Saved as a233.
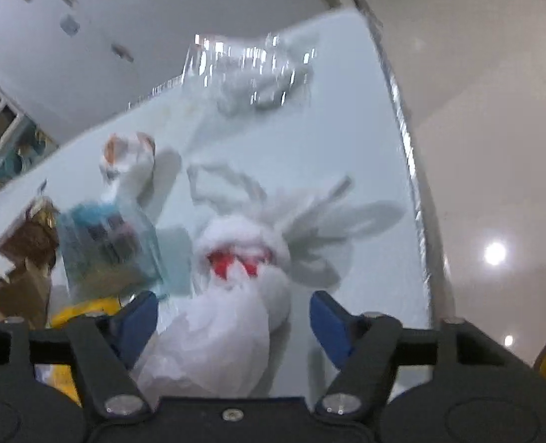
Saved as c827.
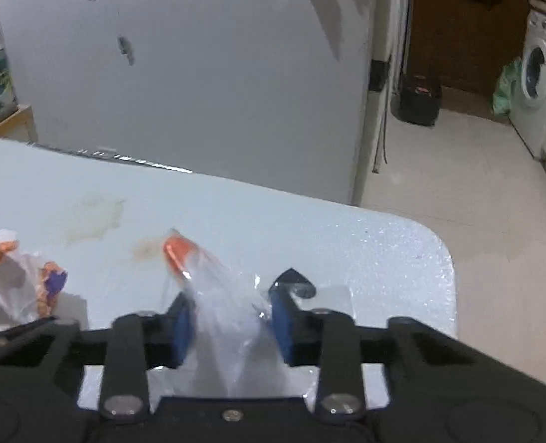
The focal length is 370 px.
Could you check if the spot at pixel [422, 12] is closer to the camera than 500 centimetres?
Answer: yes
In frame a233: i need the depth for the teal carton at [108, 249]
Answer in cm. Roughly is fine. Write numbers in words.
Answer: twenty-four centimetres
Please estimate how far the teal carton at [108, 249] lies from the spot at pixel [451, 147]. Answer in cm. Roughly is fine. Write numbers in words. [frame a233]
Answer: one hundred fourteen centimetres
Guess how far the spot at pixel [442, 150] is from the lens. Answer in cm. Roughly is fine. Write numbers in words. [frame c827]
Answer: one hundred eighty-six centimetres
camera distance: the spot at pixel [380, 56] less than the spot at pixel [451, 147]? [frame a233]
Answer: yes
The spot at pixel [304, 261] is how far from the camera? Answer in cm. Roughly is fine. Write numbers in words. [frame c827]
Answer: twenty-three centimetres
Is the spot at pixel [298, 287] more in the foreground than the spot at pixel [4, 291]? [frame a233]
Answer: yes
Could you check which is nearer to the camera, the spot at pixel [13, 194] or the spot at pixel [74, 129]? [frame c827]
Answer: the spot at pixel [13, 194]
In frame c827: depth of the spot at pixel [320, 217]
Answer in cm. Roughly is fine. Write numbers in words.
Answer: twenty-seven centimetres
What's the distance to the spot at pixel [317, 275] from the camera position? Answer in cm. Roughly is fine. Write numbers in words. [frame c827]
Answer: twenty-three centimetres
